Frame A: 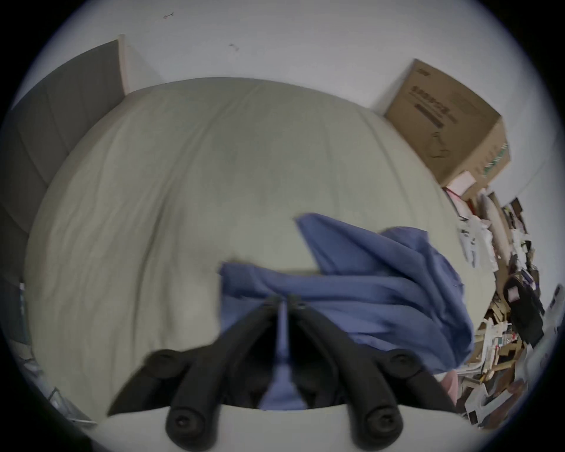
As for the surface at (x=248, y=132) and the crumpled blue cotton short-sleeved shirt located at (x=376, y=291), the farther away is the surface at (x=248, y=132).
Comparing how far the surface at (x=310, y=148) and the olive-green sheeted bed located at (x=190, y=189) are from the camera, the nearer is the olive-green sheeted bed located at (x=190, y=189).
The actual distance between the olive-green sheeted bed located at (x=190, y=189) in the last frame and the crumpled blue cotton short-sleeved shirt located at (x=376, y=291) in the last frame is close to 29.9 cm.
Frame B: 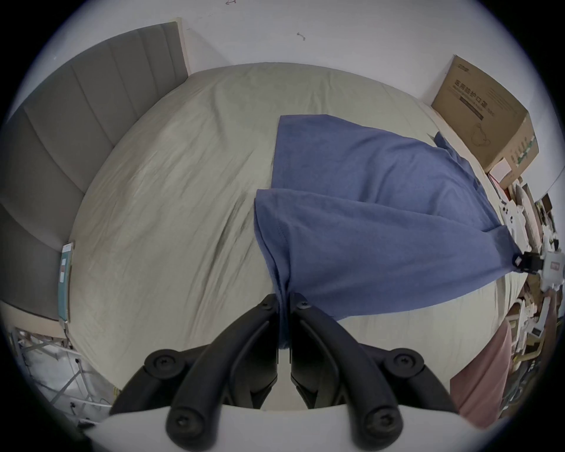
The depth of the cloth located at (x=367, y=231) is 16.3 cm.
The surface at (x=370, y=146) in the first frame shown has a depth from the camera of 43.1 cm.
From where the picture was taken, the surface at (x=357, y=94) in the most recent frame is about 40.2 cm away.
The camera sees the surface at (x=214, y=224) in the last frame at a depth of 18.5 cm.
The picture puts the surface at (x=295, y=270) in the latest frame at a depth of 14.3 cm.
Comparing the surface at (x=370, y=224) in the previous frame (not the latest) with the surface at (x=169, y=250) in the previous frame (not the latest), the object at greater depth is the surface at (x=370, y=224) in the previous frame (not the latest).
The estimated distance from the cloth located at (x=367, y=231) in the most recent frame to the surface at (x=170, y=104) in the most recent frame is 61.7 cm.
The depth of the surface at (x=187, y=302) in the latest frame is 14.7 cm.
